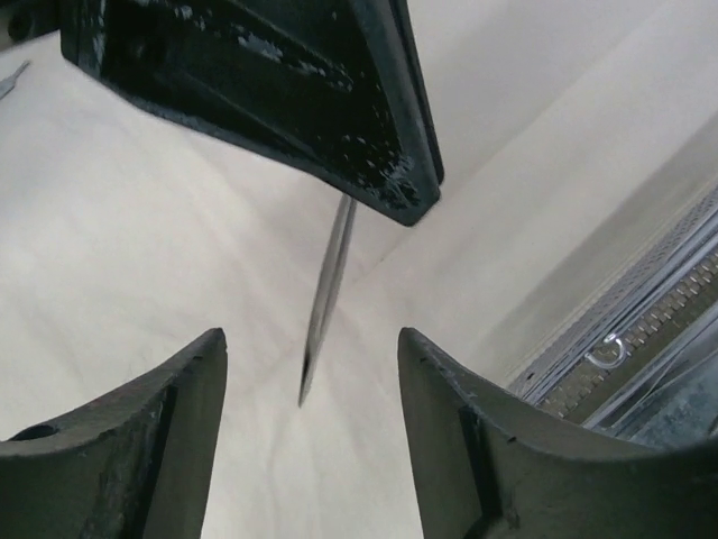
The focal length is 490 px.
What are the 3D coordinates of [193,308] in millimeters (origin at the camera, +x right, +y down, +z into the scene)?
(-112, 26, 319)

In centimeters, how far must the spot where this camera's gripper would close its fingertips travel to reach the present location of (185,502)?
6.1

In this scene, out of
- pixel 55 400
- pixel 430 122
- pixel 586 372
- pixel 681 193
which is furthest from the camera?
pixel 55 400

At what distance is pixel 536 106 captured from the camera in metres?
0.308

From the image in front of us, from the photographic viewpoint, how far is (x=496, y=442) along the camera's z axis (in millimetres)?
72

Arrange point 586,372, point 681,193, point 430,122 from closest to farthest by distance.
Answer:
point 430,122 < point 586,372 < point 681,193

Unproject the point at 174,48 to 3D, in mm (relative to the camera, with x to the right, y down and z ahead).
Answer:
(-41, -48, 104)

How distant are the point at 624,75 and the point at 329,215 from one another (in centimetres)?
19.9

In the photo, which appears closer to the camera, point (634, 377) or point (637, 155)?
point (634, 377)

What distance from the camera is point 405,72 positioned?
100 mm

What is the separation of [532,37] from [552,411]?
9.00 inches

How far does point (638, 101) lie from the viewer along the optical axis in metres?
0.302

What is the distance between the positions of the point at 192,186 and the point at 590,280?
0.858 ft

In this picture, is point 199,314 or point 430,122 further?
point 199,314

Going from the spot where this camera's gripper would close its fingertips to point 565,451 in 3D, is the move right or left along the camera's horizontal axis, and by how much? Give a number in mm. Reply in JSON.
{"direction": "right", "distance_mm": 41}

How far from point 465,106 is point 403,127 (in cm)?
22.9

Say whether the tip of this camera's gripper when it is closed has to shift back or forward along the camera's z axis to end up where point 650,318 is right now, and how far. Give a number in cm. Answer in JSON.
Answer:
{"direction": "forward", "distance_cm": 8.0}

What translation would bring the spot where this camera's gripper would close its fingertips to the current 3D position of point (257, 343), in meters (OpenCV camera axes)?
(-0.052, 0.026, 0.164)

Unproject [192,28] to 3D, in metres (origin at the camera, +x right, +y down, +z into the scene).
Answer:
(-0.035, -0.051, 0.100)

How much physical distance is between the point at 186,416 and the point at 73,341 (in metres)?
0.284

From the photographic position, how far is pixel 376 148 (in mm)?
109

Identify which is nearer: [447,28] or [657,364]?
[657,364]

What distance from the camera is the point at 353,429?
299 millimetres

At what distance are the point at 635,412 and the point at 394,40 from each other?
264mm

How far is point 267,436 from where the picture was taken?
1.000 ft

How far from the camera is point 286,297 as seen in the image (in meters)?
0.313

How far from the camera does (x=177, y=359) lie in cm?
11.3
